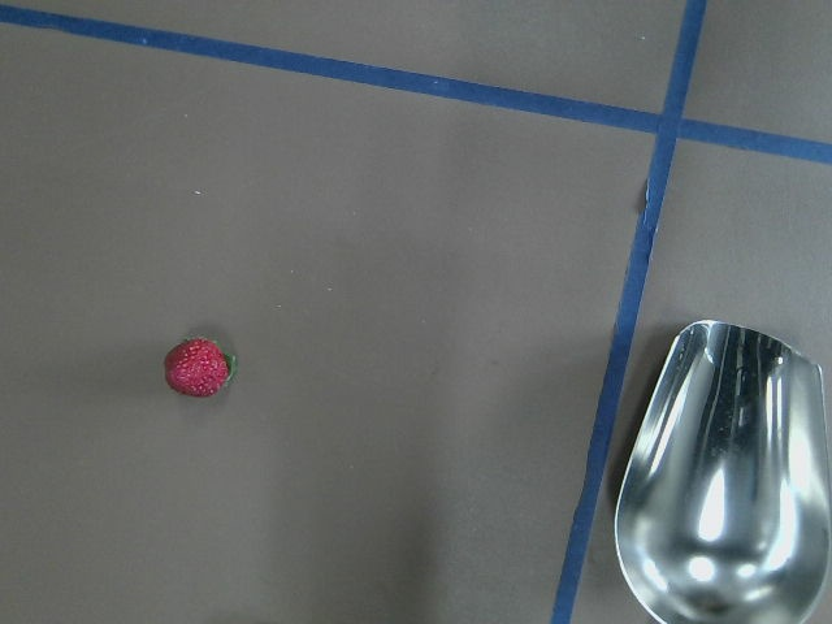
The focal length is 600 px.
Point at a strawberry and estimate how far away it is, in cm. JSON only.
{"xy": [198, 369], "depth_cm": 31.0}
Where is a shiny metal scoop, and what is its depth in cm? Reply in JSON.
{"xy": [723, 510], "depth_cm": 29.1}
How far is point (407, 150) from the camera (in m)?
0.321
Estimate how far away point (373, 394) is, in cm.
32.6
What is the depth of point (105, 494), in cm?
34.0
